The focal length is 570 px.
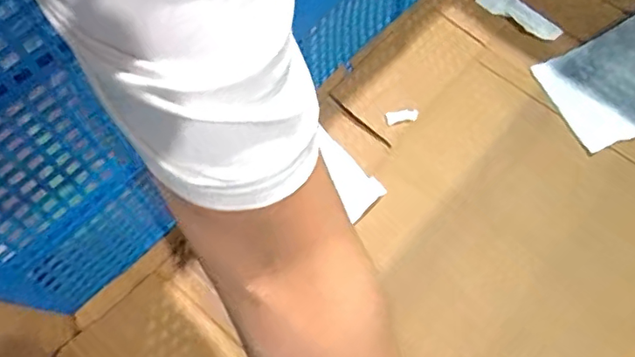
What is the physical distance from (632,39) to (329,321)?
1.805 feet

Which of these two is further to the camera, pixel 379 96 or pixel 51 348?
pixel 379 96

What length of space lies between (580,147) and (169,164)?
54.3cm

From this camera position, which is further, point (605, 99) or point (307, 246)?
point (605, 99)

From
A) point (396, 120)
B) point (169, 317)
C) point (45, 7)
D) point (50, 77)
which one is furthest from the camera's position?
point (396, 120)

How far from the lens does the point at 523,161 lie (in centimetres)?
63.2

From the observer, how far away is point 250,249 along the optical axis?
0.829 feet

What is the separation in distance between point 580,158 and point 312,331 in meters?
0.473

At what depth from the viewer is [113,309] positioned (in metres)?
0.553

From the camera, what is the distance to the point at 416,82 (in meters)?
0.650

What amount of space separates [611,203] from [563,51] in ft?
0.633

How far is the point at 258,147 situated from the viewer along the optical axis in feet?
0.704

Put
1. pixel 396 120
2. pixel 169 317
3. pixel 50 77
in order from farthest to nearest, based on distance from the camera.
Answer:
1. pixel 396 120
2. pixel 169 317
3. pixel 50 77

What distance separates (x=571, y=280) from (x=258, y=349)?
41.4 centimetres

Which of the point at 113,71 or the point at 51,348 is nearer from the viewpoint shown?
the point at 113,71

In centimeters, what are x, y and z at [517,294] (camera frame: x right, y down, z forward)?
(20.6, 11.9, 57.4)

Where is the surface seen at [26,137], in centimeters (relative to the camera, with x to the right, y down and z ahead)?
(-17.9, -2.6, 36.4)

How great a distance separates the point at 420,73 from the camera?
653mm

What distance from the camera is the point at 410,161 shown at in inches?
24.96

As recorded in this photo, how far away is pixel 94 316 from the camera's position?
54.5 centimetres

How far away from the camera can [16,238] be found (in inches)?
16.46

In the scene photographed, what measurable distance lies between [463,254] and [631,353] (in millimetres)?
182

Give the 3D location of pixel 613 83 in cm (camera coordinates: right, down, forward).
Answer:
(34.6, -11.1, 63.5)
